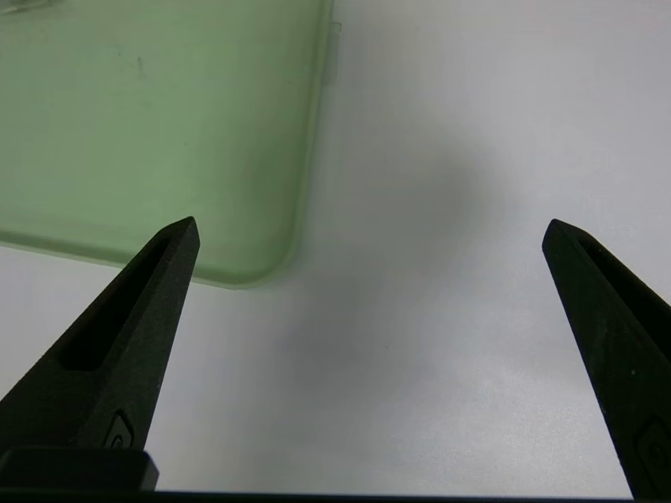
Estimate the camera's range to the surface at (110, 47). Close to 25.2 cm.
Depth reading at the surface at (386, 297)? Approximately 22.7 cm.
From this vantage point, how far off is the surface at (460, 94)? I'd say 21.5 cm.
